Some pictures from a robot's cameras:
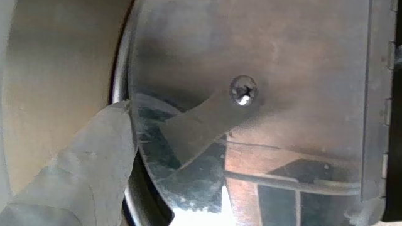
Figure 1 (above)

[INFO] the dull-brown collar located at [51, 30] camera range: 16 cm
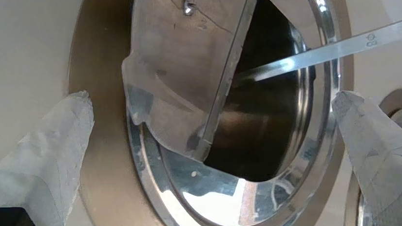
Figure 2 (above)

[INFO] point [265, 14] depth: 25 cm
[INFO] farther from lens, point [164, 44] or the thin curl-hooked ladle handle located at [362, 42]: the thin curl-hooked ladle handle located at [362, 42]
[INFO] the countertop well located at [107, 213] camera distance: 17 cm
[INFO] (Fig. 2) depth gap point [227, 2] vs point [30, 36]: 6 cm
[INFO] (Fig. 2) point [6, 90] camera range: 14 cm
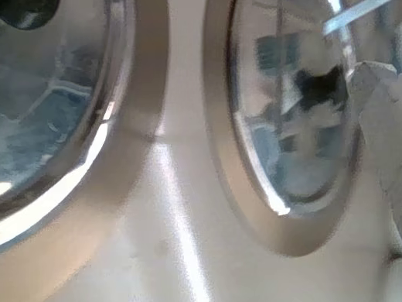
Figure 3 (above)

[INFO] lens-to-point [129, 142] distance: 29 cm
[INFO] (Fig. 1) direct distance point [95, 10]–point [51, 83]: 3 cm
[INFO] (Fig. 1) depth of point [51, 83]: 16 cm
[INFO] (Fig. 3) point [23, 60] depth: 23 cm
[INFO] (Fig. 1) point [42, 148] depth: 17 cm
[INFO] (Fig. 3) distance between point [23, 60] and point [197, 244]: 18 cm
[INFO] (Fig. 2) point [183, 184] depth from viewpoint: 20 cm
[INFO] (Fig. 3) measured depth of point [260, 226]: 41 cm
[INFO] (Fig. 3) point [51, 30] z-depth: 25 cm
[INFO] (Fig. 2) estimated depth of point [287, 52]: 28 cm
